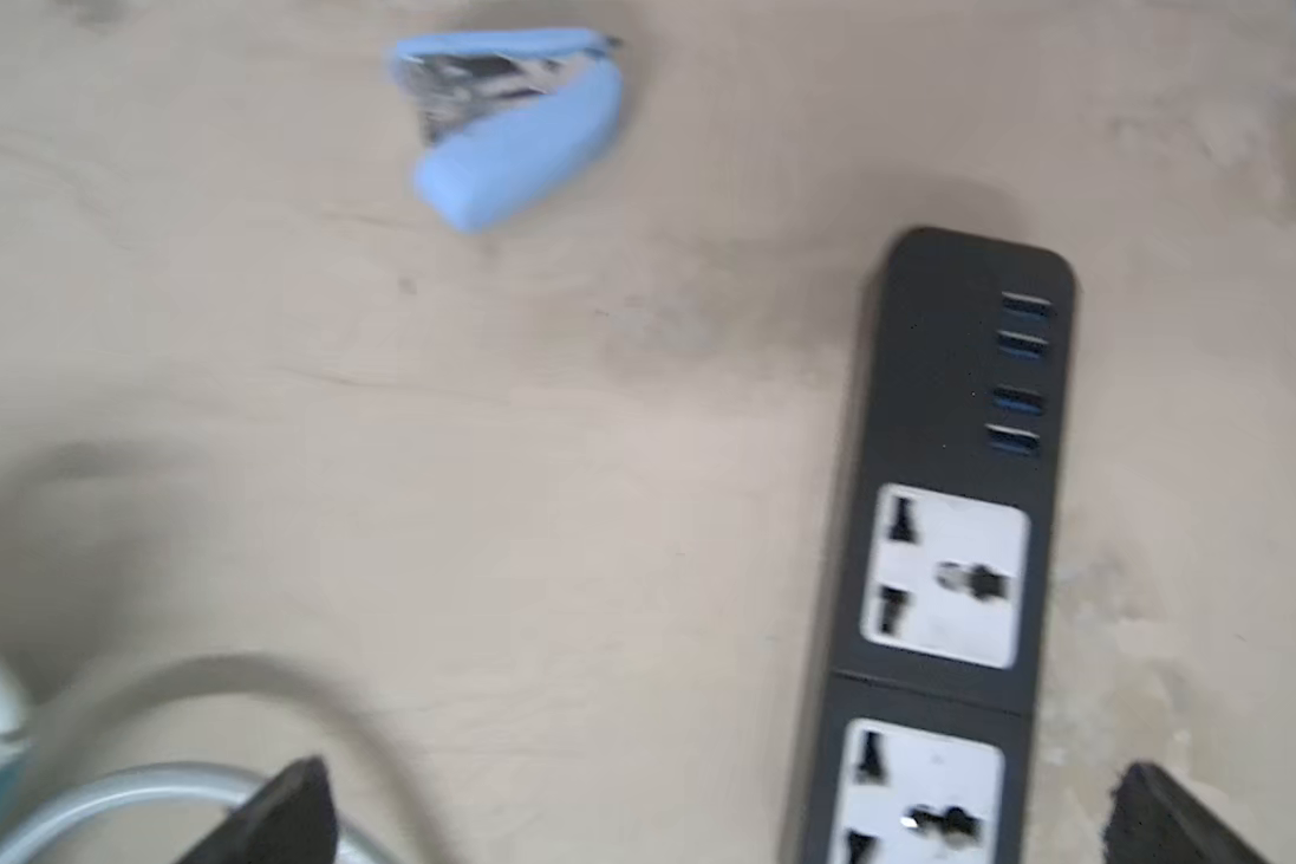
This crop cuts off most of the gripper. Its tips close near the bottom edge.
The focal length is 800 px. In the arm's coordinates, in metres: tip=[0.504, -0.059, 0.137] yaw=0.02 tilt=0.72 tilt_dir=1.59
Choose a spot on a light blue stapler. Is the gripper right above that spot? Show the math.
Light blue stapler: at (510, 122)
Where the gripper would land: (725, 701)
Error right in the image ≈ -0.058 m
Error up in the image ≈ 0.137 m
Image right, in the arm's axes = (cos(yaw), sin(yaw)) = (cos(0.02), sin(0.02)) = (1.000, 0.020)
Image up, in the arm's axes = (-sin(yaw), cos(yaw)) = (-0.020, 1.000)
Move = error right × image right + error up × image up = -0.058 × (1.000, 0.020) + 0.137 × (-0.020, 1.000) = (-0.061, 0.136) m
New position = tip + move = (0.504, -0.059) + (-0.061, 0.136) = (0.443, 0.077) m
Length of the move = √((-0.061)² + 0.136²) = 0.149 m
Lined up (within 0.02 m)? 0.149 ≥ 0.02, so no
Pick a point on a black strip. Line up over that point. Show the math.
Black strip: at (942, 604)
Where the gripper would land: (725, 701)
Error right in the image ≈ 0.050 m
Error up in the image ≈ 0.024 m
Image right, in the arm's axes = (cos(yaw), sin(yaw)) = (cos(0.02), sin(0.02)) = (1.000, 0.020)
Image up, in the arm's axes = (-sin(yaw), cos(yaw)) = (-0.020, 1.000)
Move = error right × image right + error up × image up = 0.050 × (1.000, 0.020) + 0.024 × (-0.020, 1.000) = (0.050, 0.025) m
New position = tip + move = (0.504, -0.059) + (0.050, 0.025) = (0.554, -0.034) m
Length of the move = √(0.050² + 0.025²) = 0.056 m
Already lined up (within 0.02 m)? 0.056 ≥ 0.02, so no
